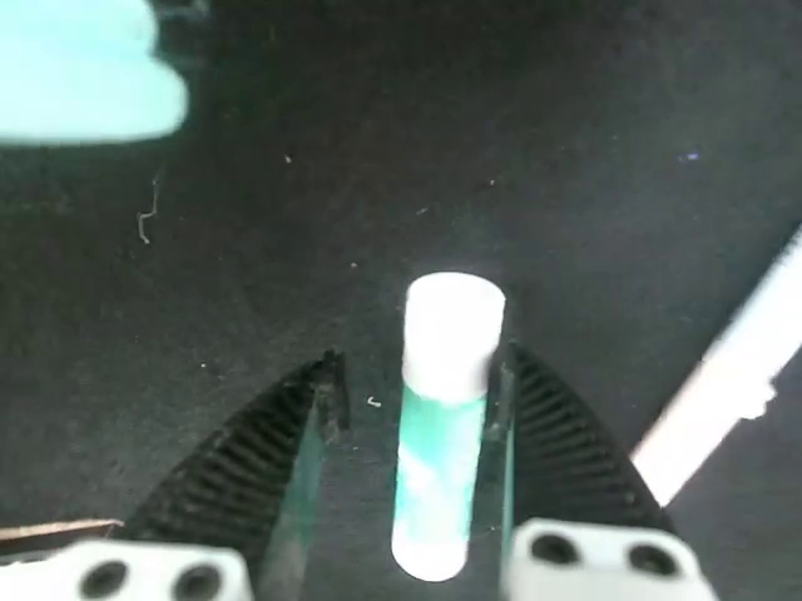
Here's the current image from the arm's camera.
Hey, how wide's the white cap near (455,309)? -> around 2.1 cm
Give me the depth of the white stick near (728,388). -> around 14.1 cm
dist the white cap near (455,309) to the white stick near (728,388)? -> around 7.4 cm
